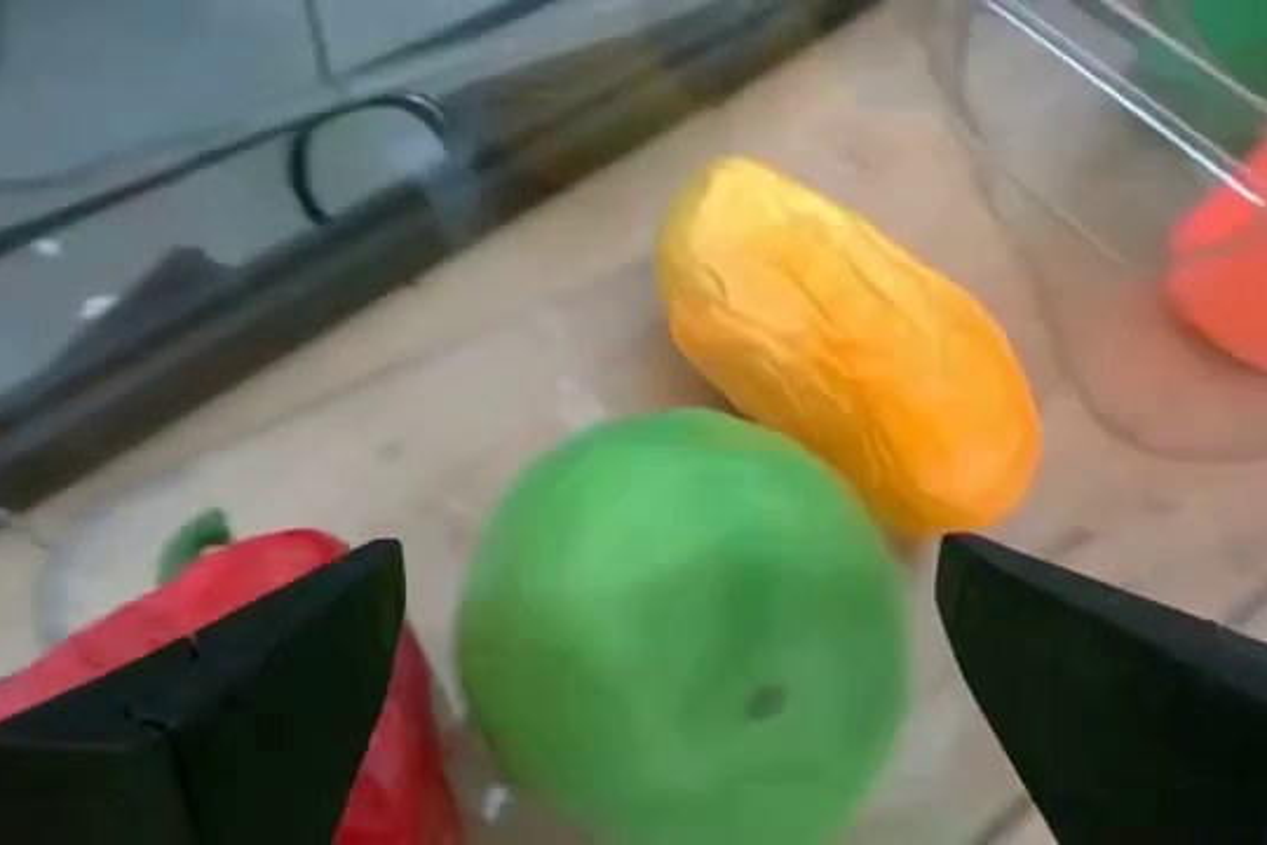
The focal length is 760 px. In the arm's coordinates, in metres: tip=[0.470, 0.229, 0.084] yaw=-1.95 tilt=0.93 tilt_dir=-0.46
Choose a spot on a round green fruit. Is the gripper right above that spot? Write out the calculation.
Round green fruit: at (679, 623)
Where the gripper would land: (666, 569)
Error right in the picture ≈ 0.003 m
Error up in the picture ≈ -0.007 m
Picture right, in the arm's axes = (cos(yaw), sin(yaw)) = (cos(-1.95), sin(-1.95)) = (-0.370, -0.929)
Picture up, in the arm's axes = (-sin(yaw), cos(yaw)) = (0.929, -0.370)
Move = error right × picture right + error up × picture up = 0.003 × (-0.370, -0.929) + (-0.007) × (0.929, -0.370) = (-0.008, 0.000) m
New position = tip + move = (0.470, 0.229) + (-0.008, 0.000) = (0.462, 0.229) m
Length of the move = √((-0.008)² + 0.000²) = 0.008 m
Lined up (within 0.02 m)? 0.008 < 0.02, so yes
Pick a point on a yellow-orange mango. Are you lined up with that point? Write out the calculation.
Yellow-orange mango: at (852, 341)
Where the gripper would land: (666, 569)
Error right in the picture ≈ 0.049 m
Error up in the picture ≈ 0.065 m
Picture right, in the arm's axes = (cos(yaw), sin(yaw)) = (cos(-1.95), sin(-1.95)) = (-0.370, -0.929)
Picture up, in the arm's axes = (-sin(yaw), cos(yaw)) = (0.929, -0.370)
Move = error right × picture right + error up × picture up = 0.049 × (-0.370, -0.929) + 0.065 × (0.929, -0.370) = (0.042, -0.070) m
New position = tip + move = (0.470, 0.229) + (0.042, -0.070) = (0.512, 0.159) m
Length of the move = √(0.042² + (-0.070)²) = 0.082 m
Lined up (within 0.02 m)? 0.082 ≥ 0.02, so no
